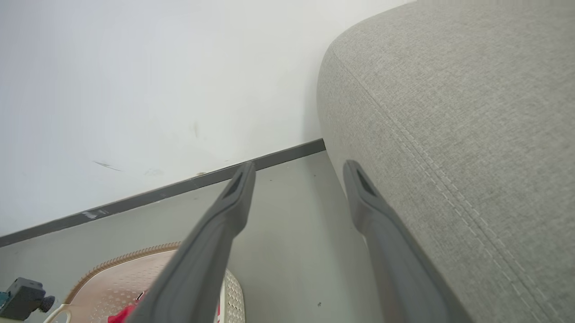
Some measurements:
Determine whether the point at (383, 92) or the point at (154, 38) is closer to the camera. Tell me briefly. The nearer one is the point at (383, 92).
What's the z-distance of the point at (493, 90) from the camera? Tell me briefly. Roughly 147 millimetres.
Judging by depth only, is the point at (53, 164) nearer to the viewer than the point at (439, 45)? no
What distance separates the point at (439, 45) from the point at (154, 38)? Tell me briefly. Straight line: 401 millimetres.
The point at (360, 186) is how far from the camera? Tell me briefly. That's 88 millimetres.
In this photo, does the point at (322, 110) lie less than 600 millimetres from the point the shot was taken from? yes
